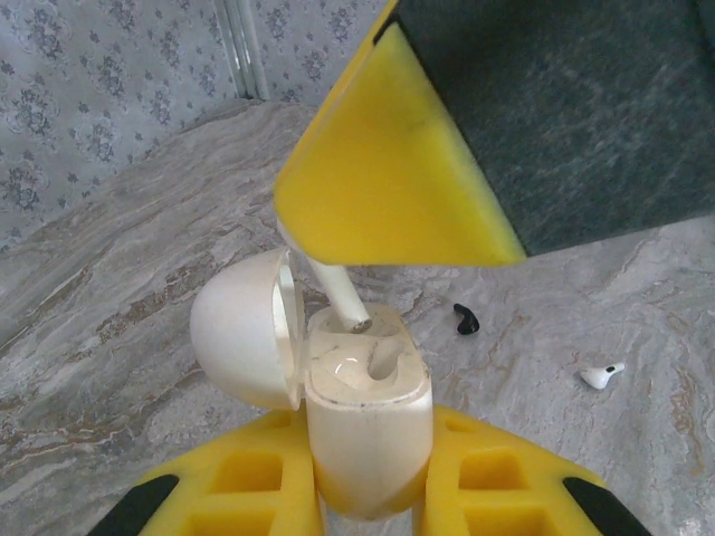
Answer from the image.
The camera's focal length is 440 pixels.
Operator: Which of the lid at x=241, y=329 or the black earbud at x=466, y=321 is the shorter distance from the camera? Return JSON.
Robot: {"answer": "lid"}
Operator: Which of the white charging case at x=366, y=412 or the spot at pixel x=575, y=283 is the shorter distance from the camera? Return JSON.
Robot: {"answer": "white charging case at x=366, y=412"}
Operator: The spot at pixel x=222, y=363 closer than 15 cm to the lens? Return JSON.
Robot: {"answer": true}
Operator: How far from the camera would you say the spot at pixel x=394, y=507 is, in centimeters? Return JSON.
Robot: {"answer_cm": 6.6}
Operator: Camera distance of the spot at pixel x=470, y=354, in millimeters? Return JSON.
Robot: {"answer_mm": 318}
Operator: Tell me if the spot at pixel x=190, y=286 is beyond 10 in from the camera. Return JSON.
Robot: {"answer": true}
